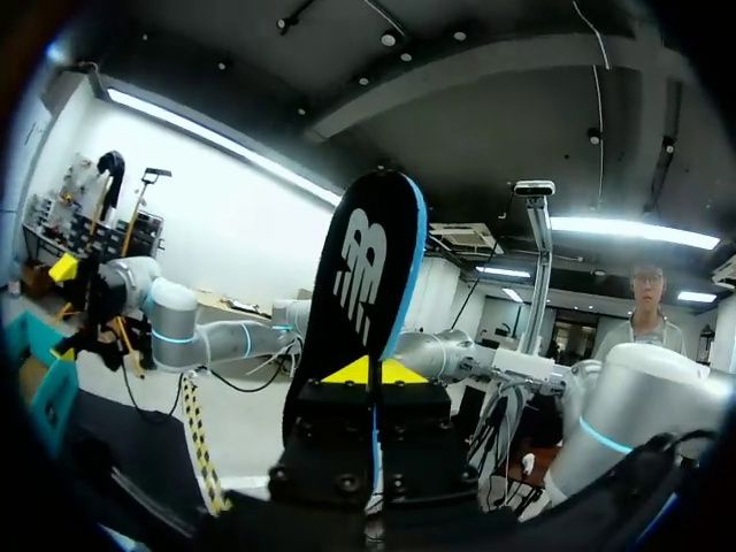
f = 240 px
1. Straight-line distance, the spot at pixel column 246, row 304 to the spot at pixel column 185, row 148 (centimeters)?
The real-world distance between the spot at pixel column 246, row 304 and the spot at pixel column 185, row 148 is approximately 214.2cm.
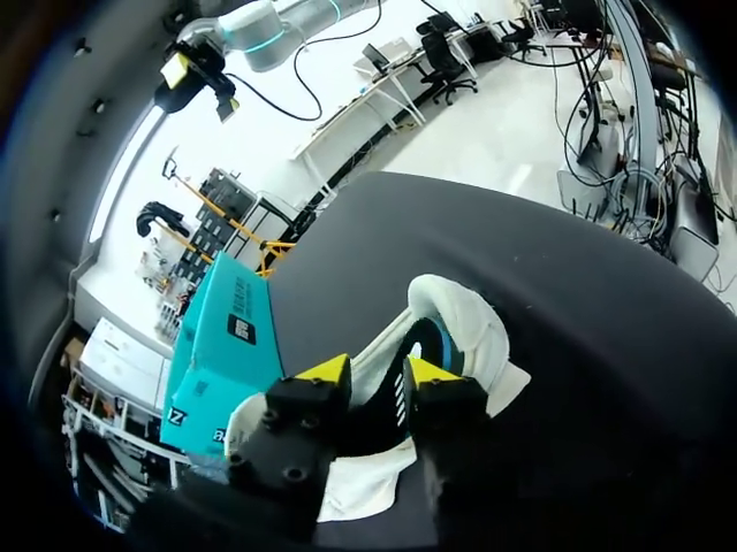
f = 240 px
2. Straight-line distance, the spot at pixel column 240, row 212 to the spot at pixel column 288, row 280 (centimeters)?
The real-world distance between the spot at pixel column 240, row 212 and the spot at pixel column 288, row 280 is approximately 221.4cm.
